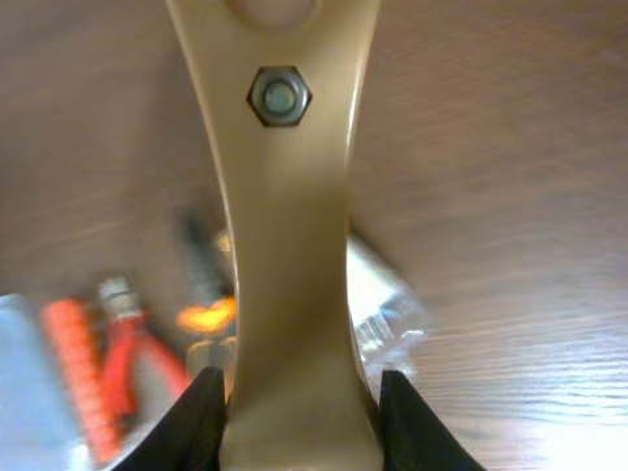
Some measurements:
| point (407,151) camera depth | 226 millimetres |
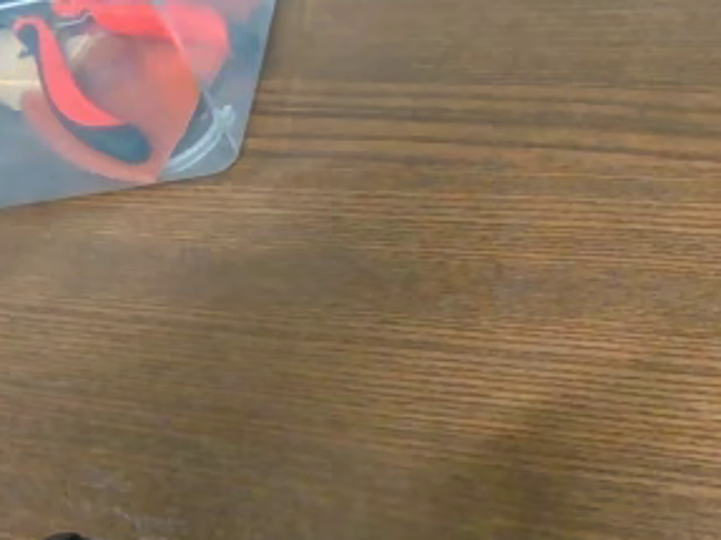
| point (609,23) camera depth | 279 millimetres |
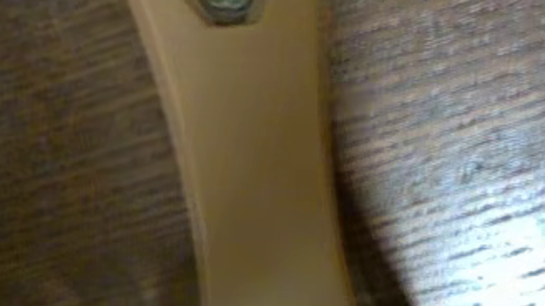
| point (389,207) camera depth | 85 millimetres |
